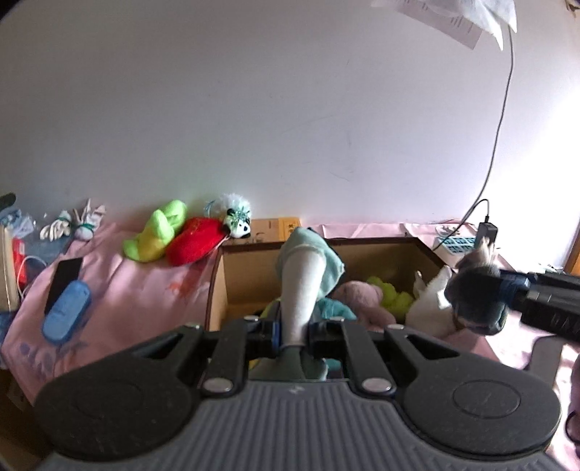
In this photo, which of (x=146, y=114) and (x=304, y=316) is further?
(x=146, y=114)

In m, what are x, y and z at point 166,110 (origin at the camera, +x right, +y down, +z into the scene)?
(-0.307, -0.303, 0.518)

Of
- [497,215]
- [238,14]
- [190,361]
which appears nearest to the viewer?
[190,361]

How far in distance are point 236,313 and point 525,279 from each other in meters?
0.37

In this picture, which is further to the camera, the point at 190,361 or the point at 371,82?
the point at 371,82

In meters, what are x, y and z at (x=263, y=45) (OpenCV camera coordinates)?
(-0.079, -0.430, 0.477)

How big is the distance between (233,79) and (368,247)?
1.496 feet

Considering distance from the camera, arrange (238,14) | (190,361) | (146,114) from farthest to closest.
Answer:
(146,114) > (238,14) > (190,361)

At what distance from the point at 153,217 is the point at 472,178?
33.10 inches

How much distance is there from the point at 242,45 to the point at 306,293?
58.9cm

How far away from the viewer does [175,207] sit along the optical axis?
0.57 meters

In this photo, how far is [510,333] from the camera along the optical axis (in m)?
0.34

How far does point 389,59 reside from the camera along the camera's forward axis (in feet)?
1.67

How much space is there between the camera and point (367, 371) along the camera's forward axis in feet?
0.21

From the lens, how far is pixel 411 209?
0.71m

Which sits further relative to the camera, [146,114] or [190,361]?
[146,114]

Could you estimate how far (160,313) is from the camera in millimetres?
395

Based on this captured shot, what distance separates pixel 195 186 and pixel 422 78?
625 mm

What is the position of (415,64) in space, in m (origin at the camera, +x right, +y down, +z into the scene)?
(0.283, -0.433, 0.514)

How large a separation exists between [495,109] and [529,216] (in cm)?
47.1

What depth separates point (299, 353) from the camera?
101mm

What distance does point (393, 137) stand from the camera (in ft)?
1.99

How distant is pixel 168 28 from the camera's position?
0.42 m
